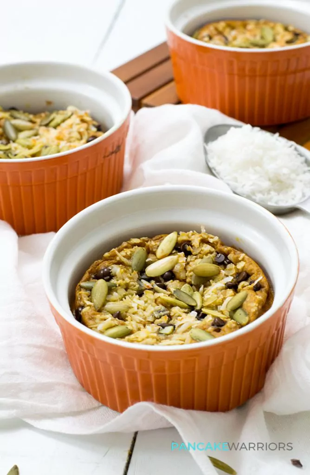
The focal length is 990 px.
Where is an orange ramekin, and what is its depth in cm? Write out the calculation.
Pixel: (172, 364)
Edge pixels: (49, 246), (279, 349)
Size in pixels = √((279 − 49)² + (349 − 246)²) = 252 px
True size ≈ 9.7 cm
Depth = focal length × true size ÷ size in pixels = 990 × 9.7 ÷ 252 = 38.1 cm
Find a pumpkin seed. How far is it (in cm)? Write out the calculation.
Pixel: (99, 294)
Edge pixels: (97, 311), (101, 279)
Size in pixels = √((101 − 97)² + (311 − 279)²) = 32 px
True size ≈ 1.3 cm
Depth = focal length × true size ÷ size in pixels = 990 × 1.3 ÷ 32 = 40.2 cm
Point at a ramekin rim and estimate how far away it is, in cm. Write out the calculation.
Pixel: (164, 348)
Edge pixels: (42, 278), (297, 266)
Size in pixels = √((297 − 42)² + (278 − 266)²) = 255 px
True size ≈ 9.6 cm
Depth = focal length × true size ÷ size in pixels = 990 × 9.6 ÷ 255 = 37.3 cm
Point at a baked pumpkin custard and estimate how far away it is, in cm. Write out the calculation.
Pixel: (171, 291)
Edge pixels: (75, 296), (268, 283)
Size in pixels = √((268 − 75)² + (296 − 283)²) = 193 px
True size ≈ 7.7 cm
Depth = focal length × true size ÷ size in pixels = 990 × 7.7 ÷ 193 = 39.5 cm
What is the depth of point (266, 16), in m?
0.575
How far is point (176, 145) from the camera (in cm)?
50.1
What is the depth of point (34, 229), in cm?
47.4
